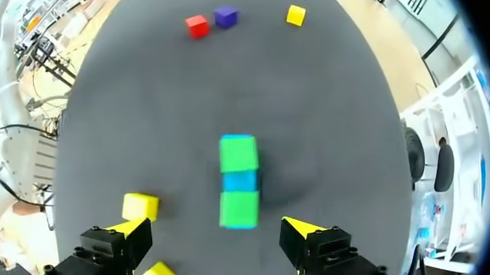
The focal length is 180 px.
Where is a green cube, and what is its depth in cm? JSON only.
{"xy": [238, 205], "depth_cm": 14.7}
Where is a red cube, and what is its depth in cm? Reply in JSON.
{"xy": [198, 27], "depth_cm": 24.1}
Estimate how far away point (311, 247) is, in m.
0.06
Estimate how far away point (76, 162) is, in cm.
23.4
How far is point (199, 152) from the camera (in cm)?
22.0
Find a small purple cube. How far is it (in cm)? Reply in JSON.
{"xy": [225, 14], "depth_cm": 23.4}
